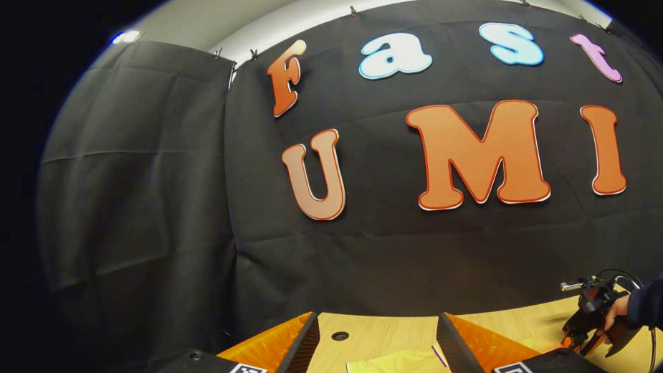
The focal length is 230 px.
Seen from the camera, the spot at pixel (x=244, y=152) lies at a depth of 95.7 cm.
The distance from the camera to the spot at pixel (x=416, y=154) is 60.0 cm.
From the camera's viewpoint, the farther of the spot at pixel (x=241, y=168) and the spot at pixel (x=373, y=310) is the spot at pixel (x=241, y=168).
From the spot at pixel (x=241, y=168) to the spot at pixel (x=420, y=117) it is 74.2 cm.
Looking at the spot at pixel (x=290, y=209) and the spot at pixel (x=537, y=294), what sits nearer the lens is the spot at pixel (x=537, y=294).
